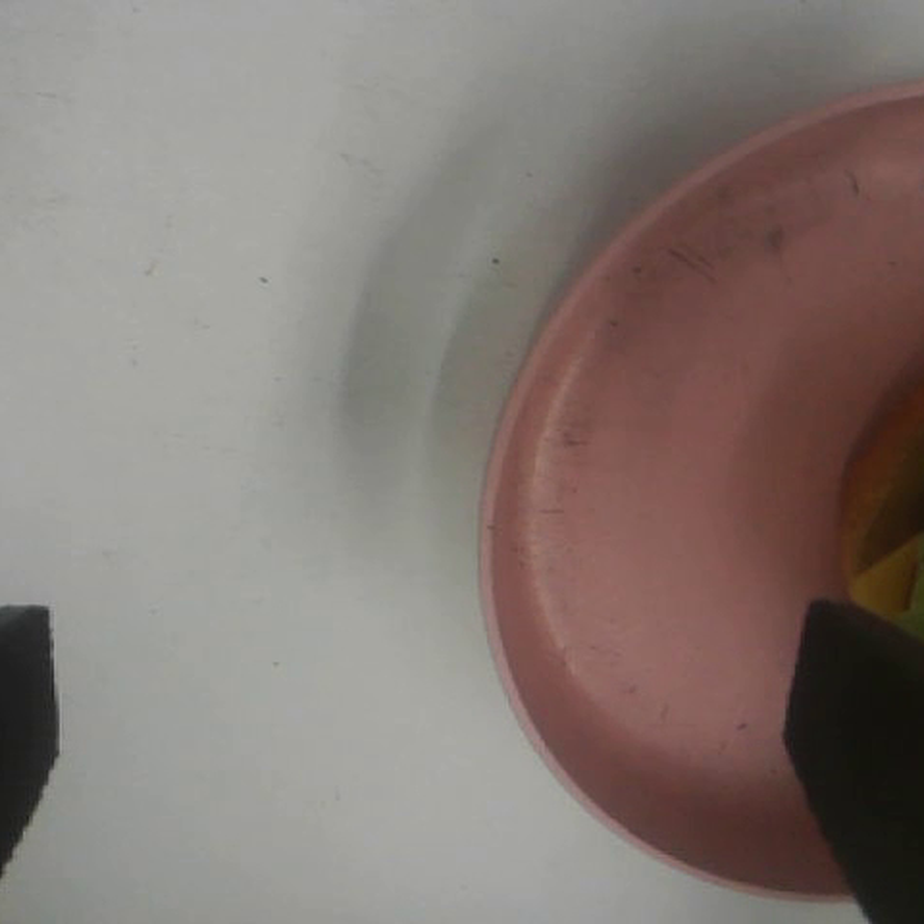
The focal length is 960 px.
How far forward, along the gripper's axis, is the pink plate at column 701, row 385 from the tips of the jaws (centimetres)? 12.7
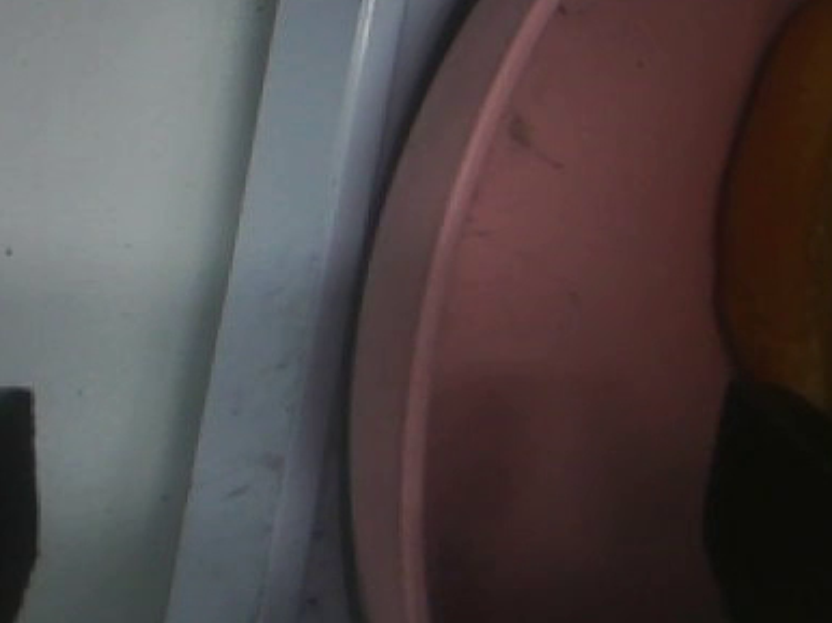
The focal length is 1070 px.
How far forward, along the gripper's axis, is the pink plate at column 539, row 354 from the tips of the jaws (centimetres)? 6.4
